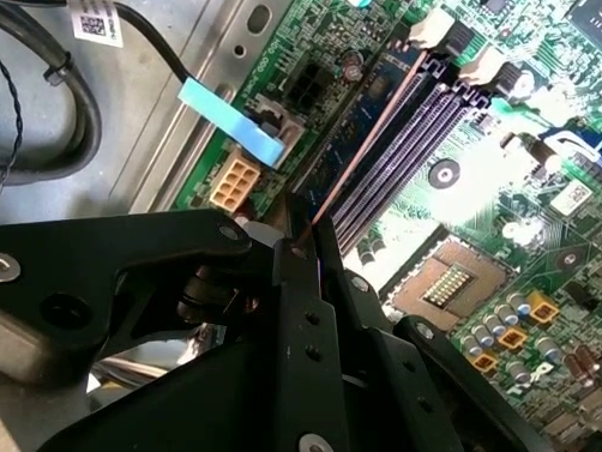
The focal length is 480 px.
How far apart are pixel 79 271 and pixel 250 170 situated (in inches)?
3.69

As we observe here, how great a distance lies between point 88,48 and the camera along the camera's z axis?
159 millimetres

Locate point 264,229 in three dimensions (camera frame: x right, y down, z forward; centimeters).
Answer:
(-1.0, 0.1, 13.2)

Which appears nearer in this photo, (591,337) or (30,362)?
(30,362)

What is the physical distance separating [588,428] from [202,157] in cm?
24.8

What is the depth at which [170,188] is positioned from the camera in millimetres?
182

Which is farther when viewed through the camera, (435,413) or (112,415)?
(435,413)

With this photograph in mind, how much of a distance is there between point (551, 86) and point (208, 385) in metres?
0.15

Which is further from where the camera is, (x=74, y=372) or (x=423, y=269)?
(x=423, y=269)

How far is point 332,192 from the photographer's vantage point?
166 mm

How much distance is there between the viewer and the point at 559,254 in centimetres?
20.6

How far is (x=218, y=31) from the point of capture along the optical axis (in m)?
0.16

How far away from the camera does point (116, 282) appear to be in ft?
0.26

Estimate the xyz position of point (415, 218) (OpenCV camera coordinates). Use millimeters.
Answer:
(45, -3, 190)

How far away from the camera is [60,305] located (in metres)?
0.07

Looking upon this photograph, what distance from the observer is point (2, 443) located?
0.06 metres

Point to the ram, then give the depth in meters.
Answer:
(365, 113), 0.158 meters

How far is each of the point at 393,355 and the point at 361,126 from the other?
8.9cm
